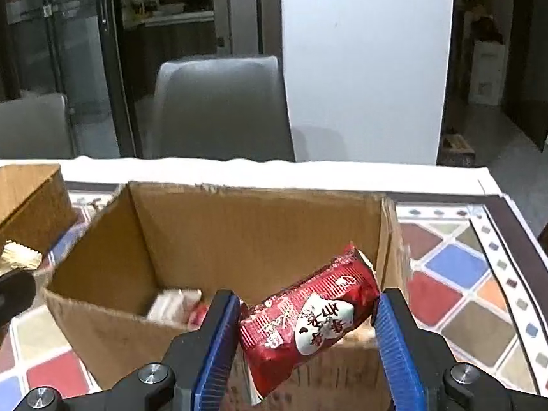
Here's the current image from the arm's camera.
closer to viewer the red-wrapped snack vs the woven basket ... The red-wrapped snack.
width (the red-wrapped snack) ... 23 millimeters.
